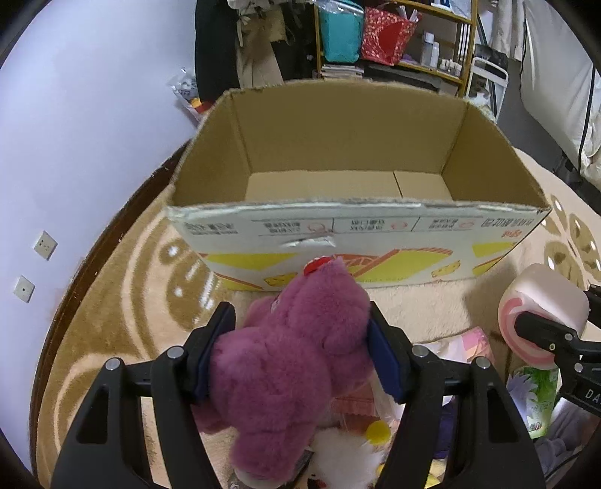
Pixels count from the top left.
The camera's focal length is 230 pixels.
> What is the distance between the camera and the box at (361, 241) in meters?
0.115 meters
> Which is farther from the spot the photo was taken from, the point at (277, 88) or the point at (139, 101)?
The point at (139, 101)
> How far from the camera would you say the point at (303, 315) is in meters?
0.092 meters
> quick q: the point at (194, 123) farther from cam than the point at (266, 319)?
Yes
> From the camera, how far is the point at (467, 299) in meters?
0.168 meters
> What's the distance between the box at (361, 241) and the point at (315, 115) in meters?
0.141 meters
